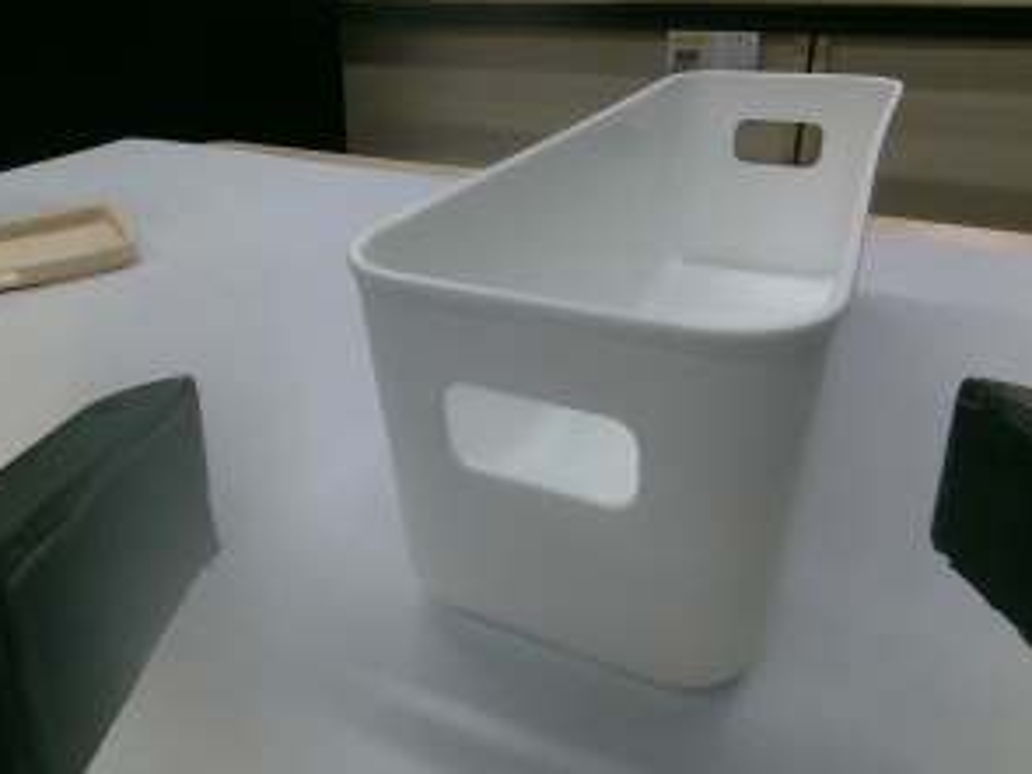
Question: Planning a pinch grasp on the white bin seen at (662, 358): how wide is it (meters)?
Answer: It's about 0.087 meters across.

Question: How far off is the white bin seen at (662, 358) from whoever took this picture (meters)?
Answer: About 0.125 meters.

